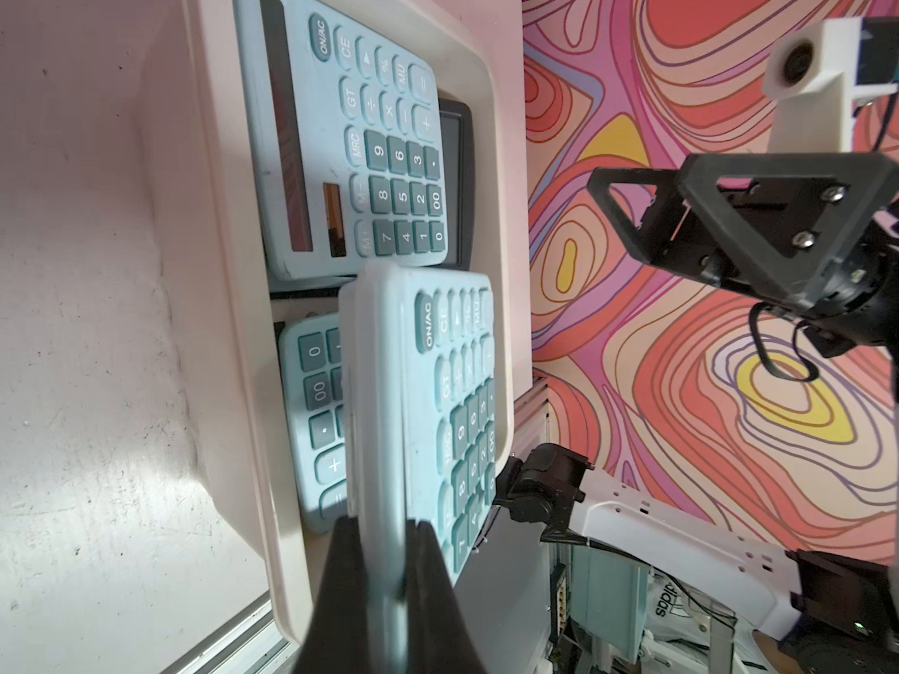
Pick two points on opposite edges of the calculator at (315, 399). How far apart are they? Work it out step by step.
Actual size ~ 11.7 cm
Edge pixels: (307, 318), (329, 530)
Size in pixels = sqrt((329 - 307)**2 + (530 - 318)**2) = 213 px
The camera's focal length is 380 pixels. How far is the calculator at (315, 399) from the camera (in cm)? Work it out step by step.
Depth = focal length * actual size / size in pixels = 380 * 11.7 / 213 = 20.9 cm
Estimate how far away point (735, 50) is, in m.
0.540
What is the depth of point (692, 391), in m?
0.632
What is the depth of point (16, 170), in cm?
19.0
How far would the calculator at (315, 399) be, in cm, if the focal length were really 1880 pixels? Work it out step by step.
Depth = focal length * actual size / size in pixels = 1880 * 11.7 / 213 = 103.3 cm
